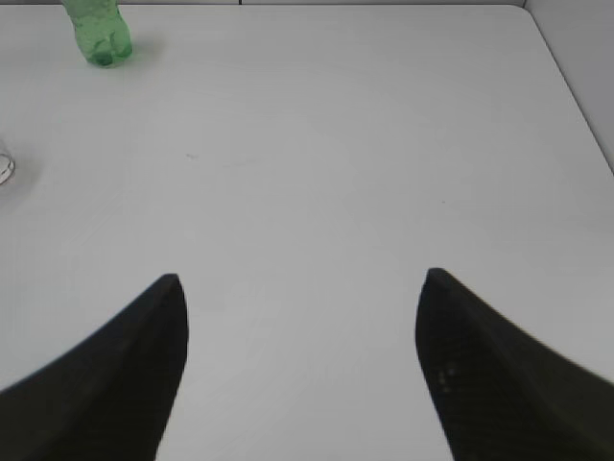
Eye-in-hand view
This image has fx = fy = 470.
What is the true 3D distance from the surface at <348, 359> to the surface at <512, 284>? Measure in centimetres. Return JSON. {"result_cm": 14.7}
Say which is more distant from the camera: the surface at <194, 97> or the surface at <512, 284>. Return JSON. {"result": "surface at <194, 97>"}
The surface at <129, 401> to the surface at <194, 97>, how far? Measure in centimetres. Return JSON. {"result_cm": 47.1}
